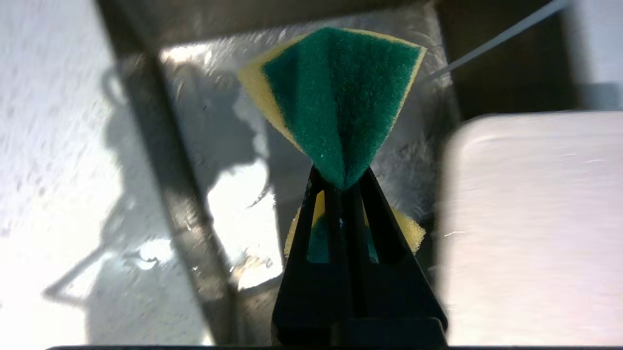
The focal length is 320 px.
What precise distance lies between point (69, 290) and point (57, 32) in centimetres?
19.9

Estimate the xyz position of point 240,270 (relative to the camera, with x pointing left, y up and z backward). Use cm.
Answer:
(10.8, -13.5, -47.2)

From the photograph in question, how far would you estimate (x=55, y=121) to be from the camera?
243mm

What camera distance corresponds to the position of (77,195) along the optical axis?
0.245m

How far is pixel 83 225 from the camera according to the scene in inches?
9.69

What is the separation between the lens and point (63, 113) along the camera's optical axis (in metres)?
0.244

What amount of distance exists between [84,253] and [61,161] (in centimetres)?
7.4

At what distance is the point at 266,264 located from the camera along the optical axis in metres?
0.487

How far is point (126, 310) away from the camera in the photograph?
0.254 m

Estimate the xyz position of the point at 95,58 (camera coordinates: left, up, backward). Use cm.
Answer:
(17.3, 9.6, -25.2)

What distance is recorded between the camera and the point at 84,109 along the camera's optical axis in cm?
24.9

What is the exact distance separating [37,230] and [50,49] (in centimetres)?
13.8

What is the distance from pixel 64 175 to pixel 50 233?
44 mm

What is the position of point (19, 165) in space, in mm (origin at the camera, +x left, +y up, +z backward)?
(218, 10, -235)

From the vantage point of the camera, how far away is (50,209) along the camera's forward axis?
24.0 cm

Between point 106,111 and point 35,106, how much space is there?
47 millimetres

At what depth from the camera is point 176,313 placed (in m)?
0.264
